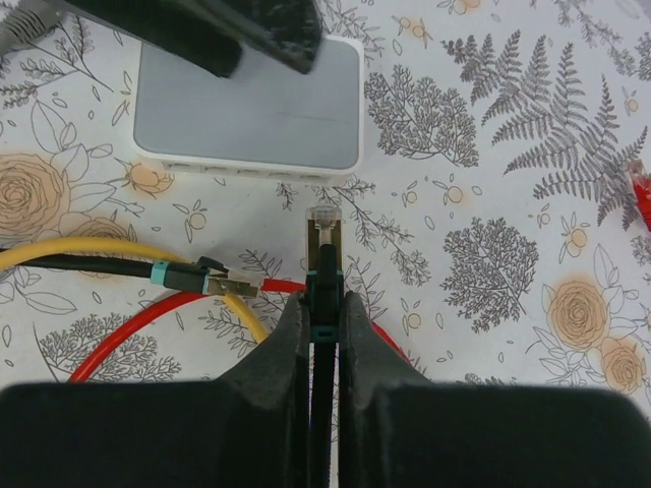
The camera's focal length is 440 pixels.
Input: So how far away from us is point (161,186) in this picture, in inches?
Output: 8
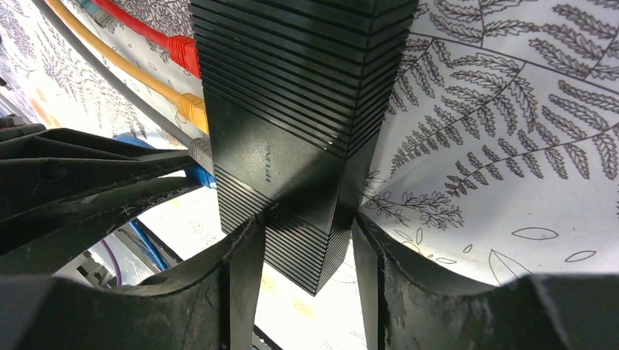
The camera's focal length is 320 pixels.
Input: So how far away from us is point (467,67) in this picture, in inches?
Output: 4
